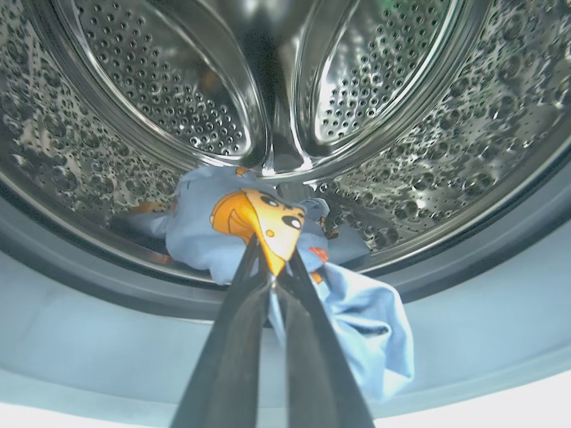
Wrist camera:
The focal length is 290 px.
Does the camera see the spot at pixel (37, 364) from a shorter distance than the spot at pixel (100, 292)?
yes
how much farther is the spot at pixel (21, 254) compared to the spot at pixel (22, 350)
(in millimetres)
23 mm
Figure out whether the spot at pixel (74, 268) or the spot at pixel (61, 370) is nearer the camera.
the spot at pixel (61, 370)
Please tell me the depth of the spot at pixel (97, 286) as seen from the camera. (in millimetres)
187 mm
